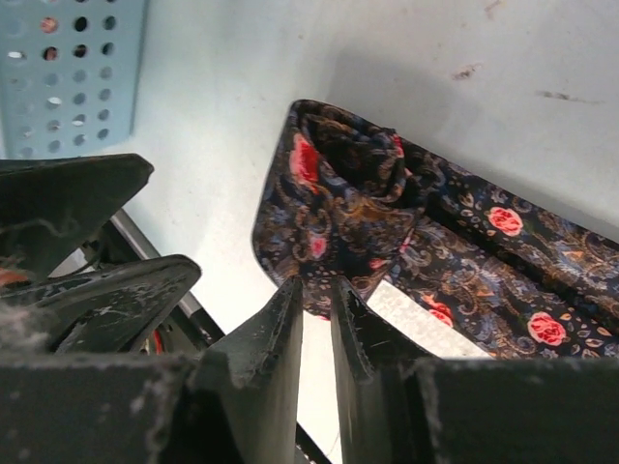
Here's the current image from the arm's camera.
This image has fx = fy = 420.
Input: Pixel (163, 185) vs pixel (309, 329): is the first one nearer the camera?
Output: no
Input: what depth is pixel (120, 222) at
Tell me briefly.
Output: 353 mm.
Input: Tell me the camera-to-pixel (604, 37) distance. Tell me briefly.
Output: That's 116 mm.
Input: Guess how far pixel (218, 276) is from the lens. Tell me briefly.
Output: 294 mm.
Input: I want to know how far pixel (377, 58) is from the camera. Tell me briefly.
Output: Estimated at 161 mm.
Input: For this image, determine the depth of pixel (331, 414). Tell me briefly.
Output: Looks like 269 mm.
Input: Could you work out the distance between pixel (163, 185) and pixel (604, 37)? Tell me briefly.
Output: Somewhere around 258 mm.
